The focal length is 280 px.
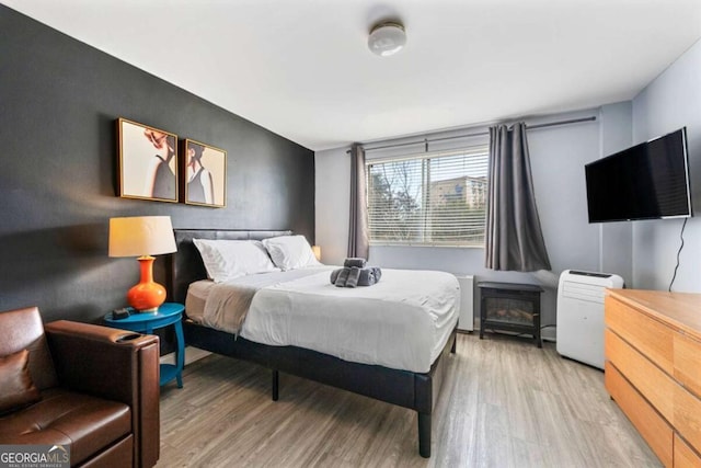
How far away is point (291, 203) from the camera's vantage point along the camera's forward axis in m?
4.17

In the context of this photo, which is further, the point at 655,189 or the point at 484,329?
the point at 484,329

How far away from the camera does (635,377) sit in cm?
166

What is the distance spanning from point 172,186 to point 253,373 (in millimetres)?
1811

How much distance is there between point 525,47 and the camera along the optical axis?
6.60ft

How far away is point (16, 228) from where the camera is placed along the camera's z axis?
66.6 inches

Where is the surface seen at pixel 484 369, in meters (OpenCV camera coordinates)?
(1.20, 1.21, 2.52)

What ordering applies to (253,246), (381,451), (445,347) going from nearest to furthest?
1. (381,451)
2. (445,347)
3. (253,246)

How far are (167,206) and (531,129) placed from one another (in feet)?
13.0

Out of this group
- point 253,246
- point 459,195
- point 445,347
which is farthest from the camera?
point 459,195

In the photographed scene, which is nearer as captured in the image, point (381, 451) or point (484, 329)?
point (381, 451)

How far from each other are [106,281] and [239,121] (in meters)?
2.09

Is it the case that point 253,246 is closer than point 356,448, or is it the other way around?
point 356,448

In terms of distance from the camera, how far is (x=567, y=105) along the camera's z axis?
2967mm

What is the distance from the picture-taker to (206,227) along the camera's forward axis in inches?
114

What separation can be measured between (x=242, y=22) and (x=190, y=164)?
4.60 feet

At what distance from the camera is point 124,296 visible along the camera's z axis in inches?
87.6

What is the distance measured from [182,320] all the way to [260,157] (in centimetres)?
208

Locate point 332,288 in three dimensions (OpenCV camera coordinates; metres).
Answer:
(-0.13, 0.41, 2.10)

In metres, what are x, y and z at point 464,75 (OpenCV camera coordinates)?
(0.97, -1.34, 2.38)

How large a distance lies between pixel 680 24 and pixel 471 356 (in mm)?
2883

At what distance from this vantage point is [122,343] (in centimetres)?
134

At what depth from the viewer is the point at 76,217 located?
195cm
